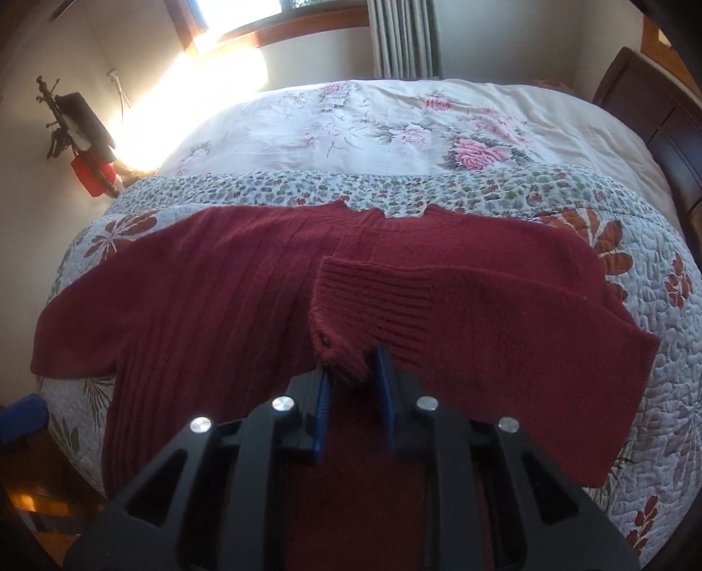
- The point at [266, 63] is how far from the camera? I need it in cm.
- 127.9 cm
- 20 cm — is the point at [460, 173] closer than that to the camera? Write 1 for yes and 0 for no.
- 0
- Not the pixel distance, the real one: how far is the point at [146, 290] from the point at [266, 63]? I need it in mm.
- 1883 mm
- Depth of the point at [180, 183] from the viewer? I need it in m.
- 0.434 m
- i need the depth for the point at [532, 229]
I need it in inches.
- 7.4 in
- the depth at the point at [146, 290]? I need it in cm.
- 21.9 cm
